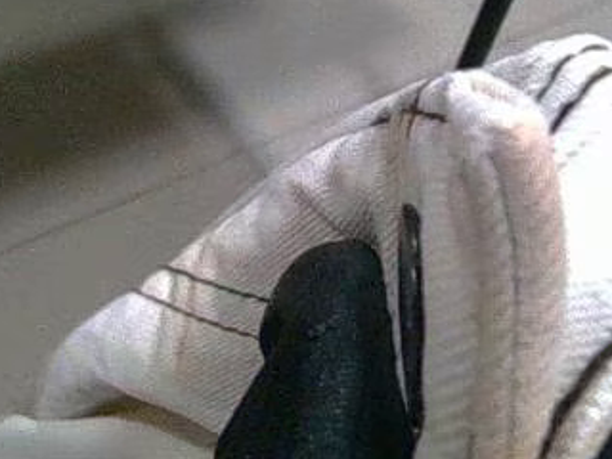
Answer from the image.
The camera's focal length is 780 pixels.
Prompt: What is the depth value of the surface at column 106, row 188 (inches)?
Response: 37

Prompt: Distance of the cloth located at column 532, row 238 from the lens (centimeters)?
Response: 6

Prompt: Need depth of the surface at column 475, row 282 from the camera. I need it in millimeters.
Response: 60

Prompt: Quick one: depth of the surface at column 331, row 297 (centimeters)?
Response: 7

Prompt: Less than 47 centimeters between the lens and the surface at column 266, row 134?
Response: no

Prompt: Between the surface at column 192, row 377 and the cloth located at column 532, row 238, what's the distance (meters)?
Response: 0.07

